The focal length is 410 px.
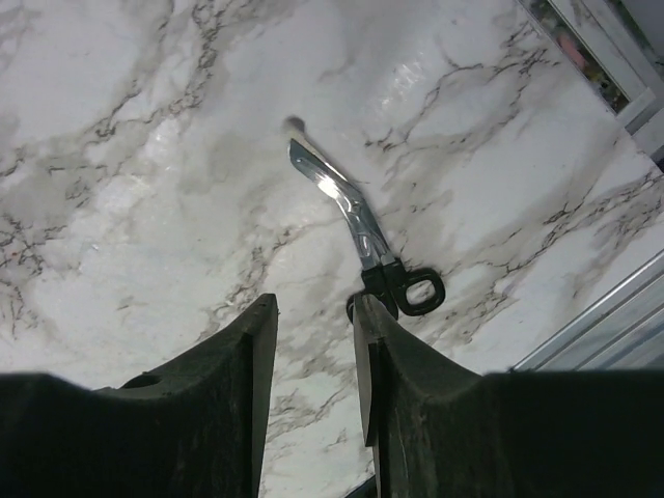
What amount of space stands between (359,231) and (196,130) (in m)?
0.099

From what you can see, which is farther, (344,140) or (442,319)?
(442,319)

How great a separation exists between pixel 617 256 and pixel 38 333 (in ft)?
1.200

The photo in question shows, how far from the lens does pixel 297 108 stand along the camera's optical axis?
0.193 meters

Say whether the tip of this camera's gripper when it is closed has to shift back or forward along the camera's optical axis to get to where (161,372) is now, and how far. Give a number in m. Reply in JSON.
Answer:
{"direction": "back", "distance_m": 0.070}

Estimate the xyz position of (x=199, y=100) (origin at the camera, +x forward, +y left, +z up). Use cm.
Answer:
(18.6, 6.2, 6.9)

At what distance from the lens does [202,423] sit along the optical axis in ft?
0.197

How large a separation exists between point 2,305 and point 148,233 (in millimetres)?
102

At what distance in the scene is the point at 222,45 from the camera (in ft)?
0.576

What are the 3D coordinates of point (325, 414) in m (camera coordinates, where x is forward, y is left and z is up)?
(0.314, 0.007, -0.126)

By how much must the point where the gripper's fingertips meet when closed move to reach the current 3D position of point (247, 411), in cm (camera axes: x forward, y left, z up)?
(-5.9, 1.2, -1.7)

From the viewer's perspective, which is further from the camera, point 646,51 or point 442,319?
point 442,319

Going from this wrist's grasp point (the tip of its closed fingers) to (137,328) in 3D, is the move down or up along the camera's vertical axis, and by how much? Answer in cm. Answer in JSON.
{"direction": "down", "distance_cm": 3.0}

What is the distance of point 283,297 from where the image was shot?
0.822 ft

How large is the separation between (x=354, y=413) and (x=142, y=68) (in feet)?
0.879

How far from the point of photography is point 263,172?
20.8 cm

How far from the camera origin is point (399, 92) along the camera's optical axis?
0.193 metres

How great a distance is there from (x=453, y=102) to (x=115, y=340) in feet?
0.794

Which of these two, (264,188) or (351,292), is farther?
(351,292)

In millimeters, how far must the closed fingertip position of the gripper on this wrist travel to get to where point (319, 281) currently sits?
98

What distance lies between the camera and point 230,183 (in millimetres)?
209

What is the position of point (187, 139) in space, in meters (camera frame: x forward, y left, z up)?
(0.195, 0.070, 0.053)

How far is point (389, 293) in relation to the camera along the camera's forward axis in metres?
0.252

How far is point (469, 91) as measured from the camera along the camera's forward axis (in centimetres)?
19.6

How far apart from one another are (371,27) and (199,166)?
0.103 metres

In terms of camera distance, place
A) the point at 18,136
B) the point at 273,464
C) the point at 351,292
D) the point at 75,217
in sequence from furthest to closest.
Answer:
the point at 273,464 → the point at 351,292 → the point at 75,217 → the point at 18,136

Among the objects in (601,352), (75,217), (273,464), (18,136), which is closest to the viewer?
(18,136)
